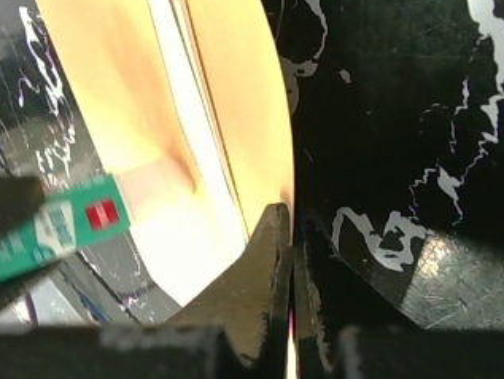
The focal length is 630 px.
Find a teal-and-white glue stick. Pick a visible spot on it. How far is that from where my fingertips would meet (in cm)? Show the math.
Where the fingertips would meet: pixel (291, 218), depth ≈ 14.9 cm
Teal-and-white glue stick: pixel (78, 217), depth ≈ 18.6 cm
Forward = object depth − fingertip depth = 18.6 − 14.9 = 3.7 cm
Right of the fingertips ≈ -6.4 cm
Down from the fingertips ≈ 0.4 cm
Total distance = √(forward² + right² + down²) = √(3.7² + (-6.4)² + 0.4²) = 7.4 cm
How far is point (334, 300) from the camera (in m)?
0.089
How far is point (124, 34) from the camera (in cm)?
18.3
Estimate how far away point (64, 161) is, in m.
0.319
